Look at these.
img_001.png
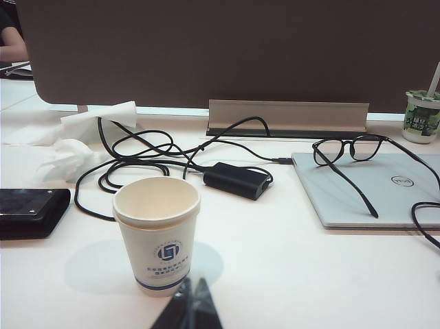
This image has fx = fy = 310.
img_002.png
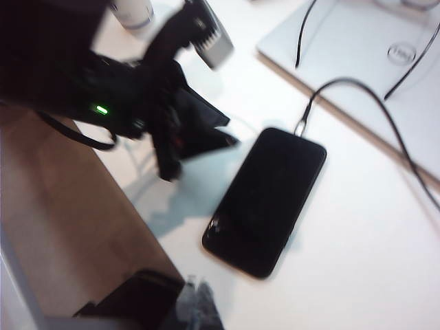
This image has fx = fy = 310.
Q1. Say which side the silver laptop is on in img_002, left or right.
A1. right

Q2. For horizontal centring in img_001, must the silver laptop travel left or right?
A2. left

